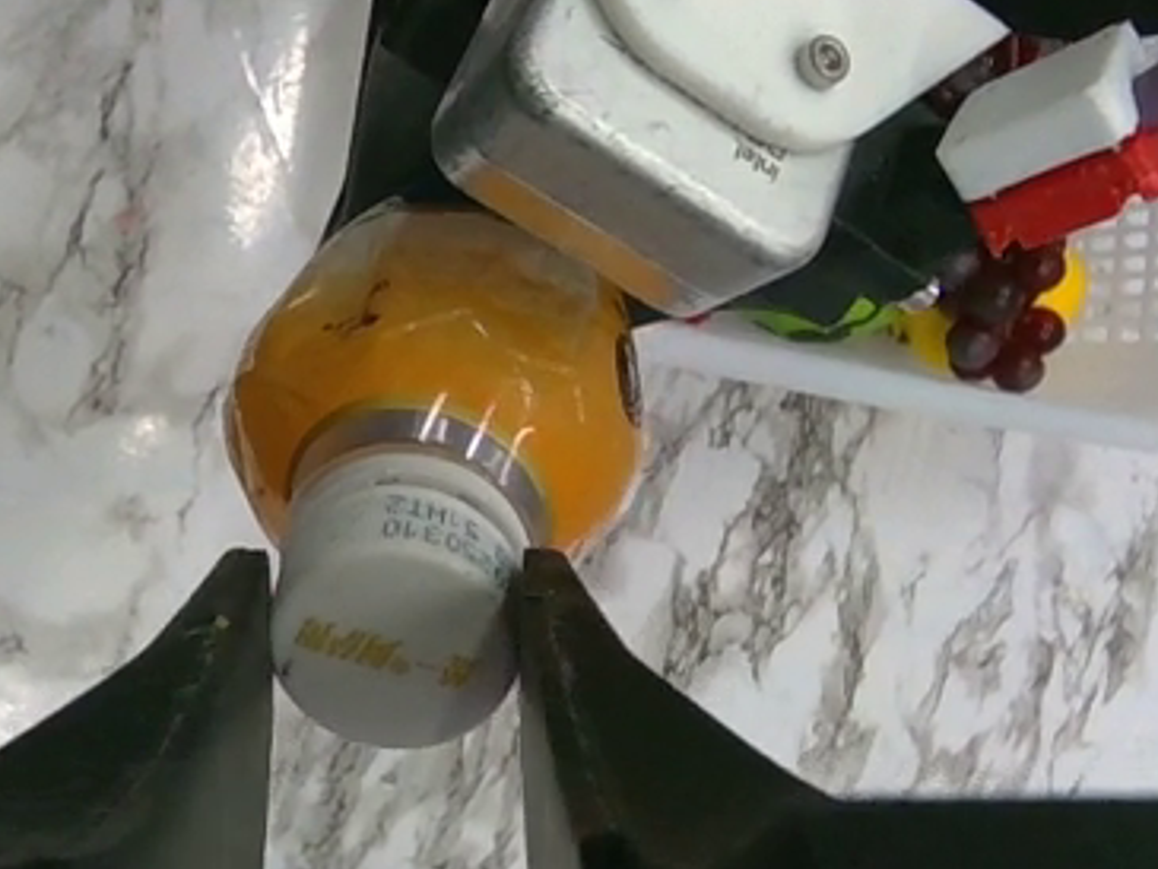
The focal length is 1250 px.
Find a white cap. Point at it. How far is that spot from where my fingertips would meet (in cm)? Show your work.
Where the fingertips would meet: at (401, 584), depth ≈ 14.9 cm
White cap: at (404, 547), depth ≈ 13.5 cm
Forward = object depth − fingertip depth = 13.5 − 14.9 = -1.4 cm
Right of the fingertips ≈ 0.1 cm
Down from the fingertips ≈ -0.6 cm
Straight-line distance = √(forward² + right² + down²) = √((-1.4)² + 0.1² + (-0.6)²) = 1.5 cm
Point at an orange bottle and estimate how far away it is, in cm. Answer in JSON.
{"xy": [433, 420], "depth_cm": 15.6}
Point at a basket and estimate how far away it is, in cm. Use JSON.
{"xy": [1131, 382], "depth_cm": 53.0}
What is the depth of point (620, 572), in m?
0.521
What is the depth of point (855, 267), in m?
0.147
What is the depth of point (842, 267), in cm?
14.7
